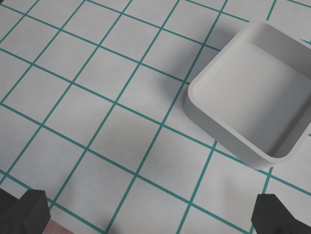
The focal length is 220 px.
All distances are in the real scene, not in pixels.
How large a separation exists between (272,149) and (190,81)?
0.292 feet

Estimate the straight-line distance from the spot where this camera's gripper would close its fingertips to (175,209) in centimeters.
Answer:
5.6

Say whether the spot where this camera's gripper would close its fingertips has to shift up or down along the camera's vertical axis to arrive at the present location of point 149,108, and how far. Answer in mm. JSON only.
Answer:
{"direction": "up", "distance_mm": 55}

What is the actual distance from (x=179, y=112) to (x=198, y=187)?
0.209ft

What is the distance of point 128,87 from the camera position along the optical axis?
0.206 meters

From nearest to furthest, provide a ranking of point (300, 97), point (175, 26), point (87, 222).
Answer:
1. point (87, 222)
2. point (300, 97)
3. point (175, 26)

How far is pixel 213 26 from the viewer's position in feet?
0.753

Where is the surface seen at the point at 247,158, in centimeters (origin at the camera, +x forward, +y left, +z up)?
(16.9, -6.9, -3.1)

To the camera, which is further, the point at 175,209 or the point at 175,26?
the point at 175,26

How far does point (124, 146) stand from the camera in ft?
0.611

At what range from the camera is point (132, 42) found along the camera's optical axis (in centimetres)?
22.5

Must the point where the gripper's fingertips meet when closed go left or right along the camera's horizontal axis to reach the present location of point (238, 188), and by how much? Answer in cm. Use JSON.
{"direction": "right", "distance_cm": 6.6}

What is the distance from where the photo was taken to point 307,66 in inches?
7.64

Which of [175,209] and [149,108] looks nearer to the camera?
[175,209]

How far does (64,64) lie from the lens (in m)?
0.217

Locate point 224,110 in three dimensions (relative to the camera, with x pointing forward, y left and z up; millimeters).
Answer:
(192, -59, 5)

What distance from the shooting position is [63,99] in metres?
0.203

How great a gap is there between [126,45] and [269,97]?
143mm

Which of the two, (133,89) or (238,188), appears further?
(133,89)

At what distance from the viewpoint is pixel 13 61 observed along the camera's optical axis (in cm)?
22.0

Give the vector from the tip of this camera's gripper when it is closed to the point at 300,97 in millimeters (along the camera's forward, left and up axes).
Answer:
(76, -129, 64)

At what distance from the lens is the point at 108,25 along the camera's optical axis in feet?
0.765

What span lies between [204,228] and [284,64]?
16.1cm

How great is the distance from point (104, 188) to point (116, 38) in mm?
144

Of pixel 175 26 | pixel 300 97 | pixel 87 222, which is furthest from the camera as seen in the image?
pixel 175 26

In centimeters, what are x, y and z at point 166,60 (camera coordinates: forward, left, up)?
(21.6, -1.1, 5.4)

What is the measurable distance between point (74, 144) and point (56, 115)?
0.033m
